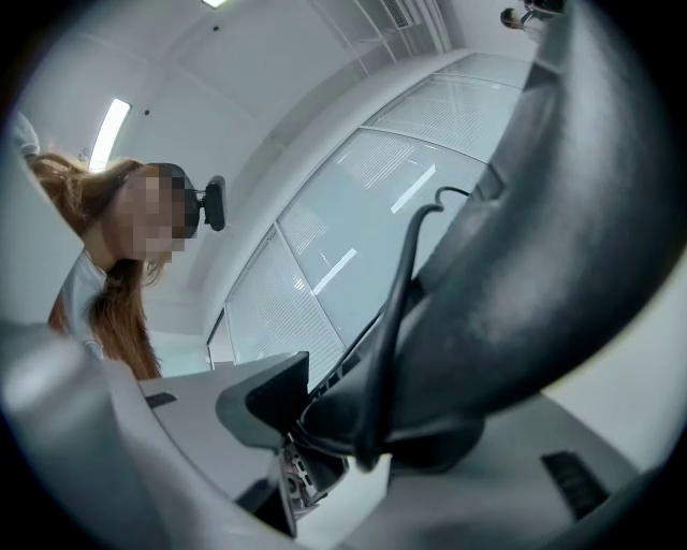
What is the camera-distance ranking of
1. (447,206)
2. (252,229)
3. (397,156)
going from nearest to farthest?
(447,206) < (397,156) < (252,229)

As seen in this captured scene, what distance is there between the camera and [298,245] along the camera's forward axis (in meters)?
1.018

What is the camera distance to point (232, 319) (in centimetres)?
130.4

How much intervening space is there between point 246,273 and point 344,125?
1553 mm

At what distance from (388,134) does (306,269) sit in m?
1.019

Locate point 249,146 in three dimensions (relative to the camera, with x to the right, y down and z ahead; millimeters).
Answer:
(-940, -1253, 1188)

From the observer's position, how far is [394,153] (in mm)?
786

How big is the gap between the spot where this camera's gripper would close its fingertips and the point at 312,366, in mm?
760

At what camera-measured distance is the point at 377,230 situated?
2.421 feet

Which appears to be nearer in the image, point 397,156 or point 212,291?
point 397,156

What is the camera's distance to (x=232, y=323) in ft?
4.235

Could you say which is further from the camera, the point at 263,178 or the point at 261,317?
the point at 263,178

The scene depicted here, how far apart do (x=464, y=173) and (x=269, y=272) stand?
129.1 cm

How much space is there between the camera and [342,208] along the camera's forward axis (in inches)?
34.98

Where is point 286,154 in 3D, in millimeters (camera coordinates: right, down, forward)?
(-649, -1307, 1445)

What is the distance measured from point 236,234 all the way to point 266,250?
2.403ft

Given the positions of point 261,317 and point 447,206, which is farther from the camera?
point 261,317

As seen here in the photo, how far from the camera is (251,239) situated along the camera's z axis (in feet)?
4.414

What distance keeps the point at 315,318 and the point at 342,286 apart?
220 mm

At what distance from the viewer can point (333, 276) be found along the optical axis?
0.813m

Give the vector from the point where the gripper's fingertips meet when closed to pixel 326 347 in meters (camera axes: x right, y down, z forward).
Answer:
(-0.084, 0.284, 0.611)

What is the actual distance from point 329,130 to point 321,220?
0.990 metres

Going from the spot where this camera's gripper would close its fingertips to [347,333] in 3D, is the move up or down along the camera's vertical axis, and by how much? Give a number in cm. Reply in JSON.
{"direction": "down", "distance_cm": 20.5}

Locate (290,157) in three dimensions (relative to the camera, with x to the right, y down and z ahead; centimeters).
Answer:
(-56.3, -118.7, 136.9)

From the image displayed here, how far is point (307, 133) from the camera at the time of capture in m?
1.346

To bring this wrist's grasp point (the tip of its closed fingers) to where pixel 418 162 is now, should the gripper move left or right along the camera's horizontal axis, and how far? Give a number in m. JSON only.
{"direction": "right", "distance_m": 0.374}

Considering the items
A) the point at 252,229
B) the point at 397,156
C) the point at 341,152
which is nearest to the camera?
the point at 397,156
